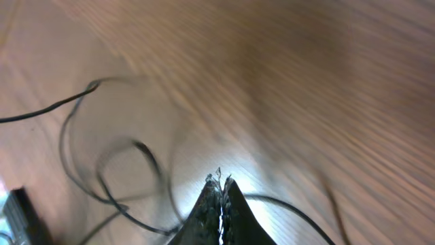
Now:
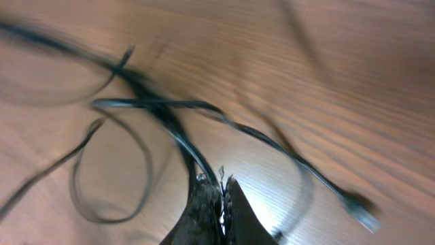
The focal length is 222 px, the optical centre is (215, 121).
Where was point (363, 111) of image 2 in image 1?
[356, 157]
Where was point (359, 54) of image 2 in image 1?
[373, 90]
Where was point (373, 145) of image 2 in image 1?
[355, 197]
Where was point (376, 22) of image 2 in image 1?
[405, 57]
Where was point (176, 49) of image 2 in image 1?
[179, 34]
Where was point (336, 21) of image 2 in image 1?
[358, 43]
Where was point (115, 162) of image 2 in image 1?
[106, 137]
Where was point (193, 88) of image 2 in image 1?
[187, 82]
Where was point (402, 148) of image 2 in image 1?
[385, 209]
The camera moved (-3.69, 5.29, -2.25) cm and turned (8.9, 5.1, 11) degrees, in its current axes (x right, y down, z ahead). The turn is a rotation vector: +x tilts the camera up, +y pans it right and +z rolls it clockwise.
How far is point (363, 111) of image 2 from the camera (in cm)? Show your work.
In image 1: (356, 157)
Lens distortion: small
With the camera's turn undone = (356, 157) rotated by (-8.9, -5.1, -11) degrees = (340, 165)
Parallax in y = 165 - 111 = 54 px
Pixels from centre = 165 - 121 = 44 px
Depth = (focal length * move down - pixels from centre * move ahead) / parallax = (222 * 5.29 - 44 * (-2.25)) / 54 = (1174.38 - (-99)) / 54 = 1273.38 / 54 = 23.6 cm
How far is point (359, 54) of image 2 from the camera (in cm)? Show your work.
In image 1: (373, 90)
Lens distortion: small
With the camera's turn undone = (373, 90) rotated by (-8.9, -5.1, -11) degrees = (338, 100)
Parallax in y = 100 - 54 = 46 px
Pixels from centre = 100 - 121 = -21 px
Depth = (focal length * move down - pixels from centre * move ahead) / parallax = (222 * 5.29 - (-21) * (-2.25)) / 46 = (1174.38 - 47.25) / 46 = 1127.13 / 46 = 24.5 cm
